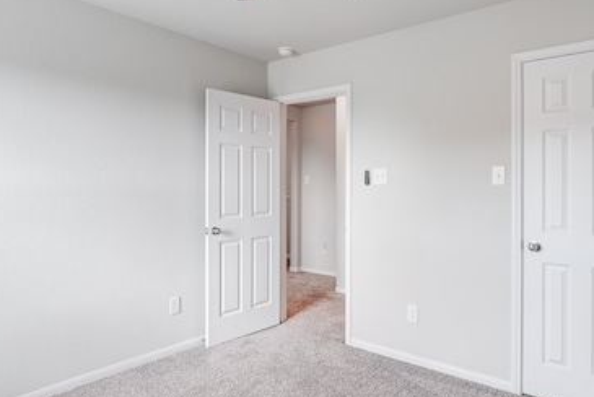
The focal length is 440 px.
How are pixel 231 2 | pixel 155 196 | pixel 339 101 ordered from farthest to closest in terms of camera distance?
pixel 339 101 > pixel 155 196 > pixel 231 2

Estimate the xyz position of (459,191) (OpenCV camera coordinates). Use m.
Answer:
(1.06, -0.05, 2.83)

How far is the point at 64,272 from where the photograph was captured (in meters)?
2.73

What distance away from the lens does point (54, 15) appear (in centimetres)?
263

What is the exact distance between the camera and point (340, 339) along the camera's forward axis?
140 inches

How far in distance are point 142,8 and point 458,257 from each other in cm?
259

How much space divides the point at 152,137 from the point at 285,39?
123 centimetres

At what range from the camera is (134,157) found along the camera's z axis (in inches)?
119

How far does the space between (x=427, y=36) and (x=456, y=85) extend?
419 mm

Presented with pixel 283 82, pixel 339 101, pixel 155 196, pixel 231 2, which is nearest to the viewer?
pixel 231 2

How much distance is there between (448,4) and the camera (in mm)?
2650

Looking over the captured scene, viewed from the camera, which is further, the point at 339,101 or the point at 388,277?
the point at 339,101

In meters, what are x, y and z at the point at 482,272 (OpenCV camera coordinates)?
(1.17, 0.46, 2.76)

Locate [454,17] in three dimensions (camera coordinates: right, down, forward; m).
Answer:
(1.04, -1.20, 2.82)

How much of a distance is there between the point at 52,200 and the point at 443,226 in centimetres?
243

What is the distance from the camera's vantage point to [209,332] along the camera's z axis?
134 inches

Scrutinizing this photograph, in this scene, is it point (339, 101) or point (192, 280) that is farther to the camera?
point (339, 101)

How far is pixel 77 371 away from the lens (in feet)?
9.25

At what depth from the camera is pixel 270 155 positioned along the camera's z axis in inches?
151

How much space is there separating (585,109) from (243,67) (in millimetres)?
2566

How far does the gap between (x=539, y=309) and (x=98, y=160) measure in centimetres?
283

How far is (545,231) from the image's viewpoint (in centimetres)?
251
